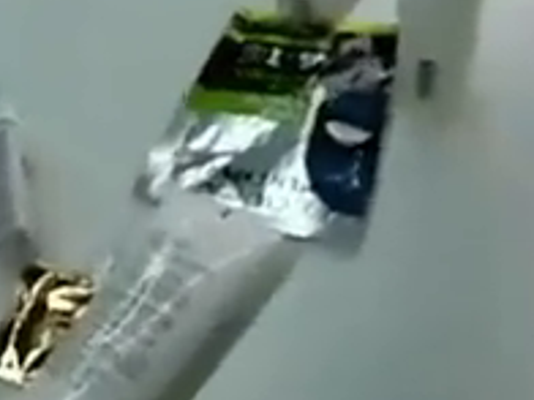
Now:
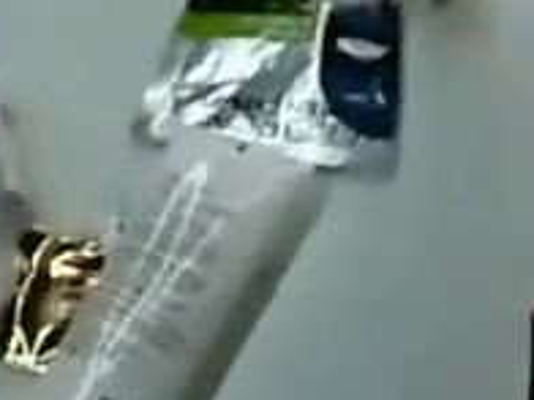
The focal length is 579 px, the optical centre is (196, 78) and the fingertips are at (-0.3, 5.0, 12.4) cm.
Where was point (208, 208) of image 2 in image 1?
[188, 263]
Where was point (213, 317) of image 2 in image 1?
[179, 354]
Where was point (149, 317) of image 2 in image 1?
[122, 349]
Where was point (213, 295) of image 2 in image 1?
[181, 336]
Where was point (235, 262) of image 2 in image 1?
[204, 311]
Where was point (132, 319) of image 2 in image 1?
[107, 349]
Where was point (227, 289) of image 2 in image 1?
[194, 332]
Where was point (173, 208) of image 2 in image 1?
[159, 260]
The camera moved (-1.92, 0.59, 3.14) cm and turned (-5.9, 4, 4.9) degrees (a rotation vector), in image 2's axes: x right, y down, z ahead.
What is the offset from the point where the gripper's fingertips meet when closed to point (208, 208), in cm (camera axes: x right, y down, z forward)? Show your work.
In image 1: (188, 263)
Lens distortion: small
With the camera's turn undone = (188, 263) rotated by (5.9, -4, -4.9) degrees = (161, 201)
Parallax in x = 161 - 208 = -47 px
Pixels from centre = 161 - 196 = -35 px
Depth = (focal length * move right - pixels from centre * move ahead) / parallax = (579 * (-1.92) - (-35) * 3.14) / (-47) = (-1111.68 - (-109.9)) / (-47) = -1001.78 / (-47) = 21.3 cm
Right of the camera = (x - centre x) * depth / focal length = (208 - 196) * 21.3 / 579 = 0.4 cm
Down from the camera = (y - centre y) * depth / focal length = (208 - 78) * 21.3 / 579 = 4.8 cm
From the fingertips = (right, down, depth) - fingertips = (0.4, 4.8, 21.3) - (-0.3, 5.0, 12.4) = (0.7, -0.2, 8.9) cm
Would the fingertips close on that exact spot? no
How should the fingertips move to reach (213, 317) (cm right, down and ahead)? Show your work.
In image 1: (179, 354)
Lens distortion: large, but it mostly cancels out here
With the camera's turn undone = (179, 354) rotated by (5.9, -4, -4.9) degrees = (160, 287)
Parallax in x = 160 - 213 = -53 px
Pixels from centre = 160 - 196 = -36 px
Depth = (focal length * move right - pixels from centre * move ahead) / parallax = (579 * (-1.92) - (-36) * 3.14) / (-53) = (-1111.68 - (-113.04)) / (-53) = -998.64 / (-53) = 18.8 cm
Right of the camera ≈ 0.6 cm
Down from the camera ≈ 8.2 cm
From the fingertips = (right, down, depth) - fingertips = (0.6, 8.2, 18.8) - (-0.3, 5.0, 12.4) = (0.9, 3.2, 6.4) cm
Would the fingertips close on that exact spot? no
